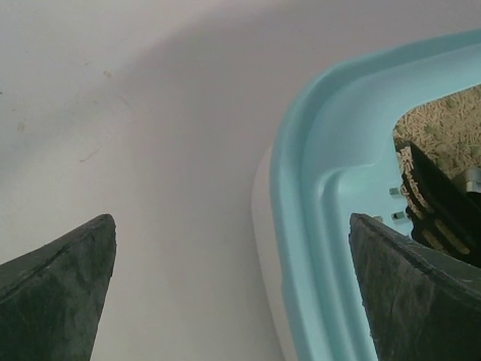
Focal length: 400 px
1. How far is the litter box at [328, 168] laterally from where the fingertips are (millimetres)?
46 millimetres right
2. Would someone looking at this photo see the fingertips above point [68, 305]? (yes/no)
yes
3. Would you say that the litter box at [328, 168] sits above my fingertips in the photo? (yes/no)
yes
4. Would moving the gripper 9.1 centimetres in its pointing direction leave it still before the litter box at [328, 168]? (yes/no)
no
